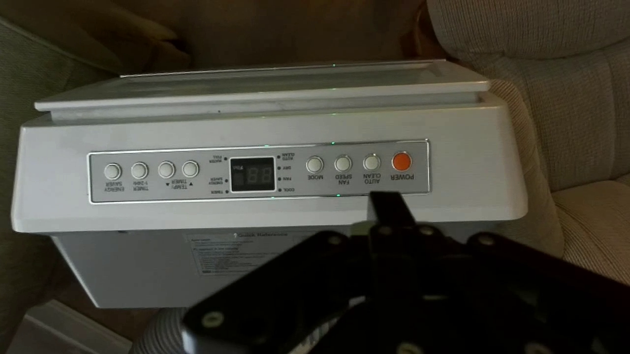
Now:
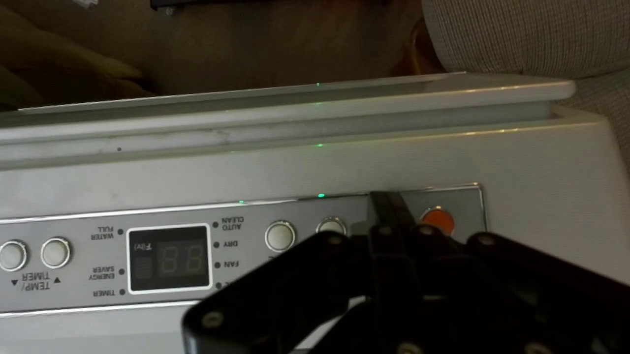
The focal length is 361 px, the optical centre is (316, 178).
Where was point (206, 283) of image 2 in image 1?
[273, 188]
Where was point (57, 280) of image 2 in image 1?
[191, 184]
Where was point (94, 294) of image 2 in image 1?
[211, 192]
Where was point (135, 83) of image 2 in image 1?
[172, 44]
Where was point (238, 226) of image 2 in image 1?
[291, 158]
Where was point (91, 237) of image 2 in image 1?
[209, 161]
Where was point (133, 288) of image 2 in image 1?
[232, 189]
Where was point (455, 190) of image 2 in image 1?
[414, 142]
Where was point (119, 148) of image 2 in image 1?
[219, 111]
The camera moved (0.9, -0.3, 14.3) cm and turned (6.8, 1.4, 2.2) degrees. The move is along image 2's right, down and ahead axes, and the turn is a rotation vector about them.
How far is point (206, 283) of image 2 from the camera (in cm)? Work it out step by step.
Match in image 1: (273, 188)
Lens distortion: small
Corrected for the turn = (273, 188) rotated by (-6.8, -1.4, -2.2) degrees = (265, 233)
Shift in x = 265 - 206 = 59 px
Pixels from centre = 265 - 316 = -51 px
Depth = (focal length * move right - pixels from centre * move ahead) / shift = (361 * 0.9 - (-51) * 14.3) / 59 = (324.9 - (-729.3)) / 59 = 1054.2 / 59 = 17.9 cm
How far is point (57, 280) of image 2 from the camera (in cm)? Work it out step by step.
Match in image 1: (191, 184)
Lens distortion: small
Corrected for the turn = (191, 184) rotated by (-6.8, -1.4, -2.2) degrees = (181, 232)
Shift in x = 181 - 57 = 124 px
Pixels from centre = 181 - 316 = -135 px
Depth = (focal length * move right - pixels from centre * move ahead) / shift = (361 * 0.9 - (-135) * 14.3) / 124 = (324.9 - (-1930.5)) / 124 = 2255.4 / 124 = 18.2 cm
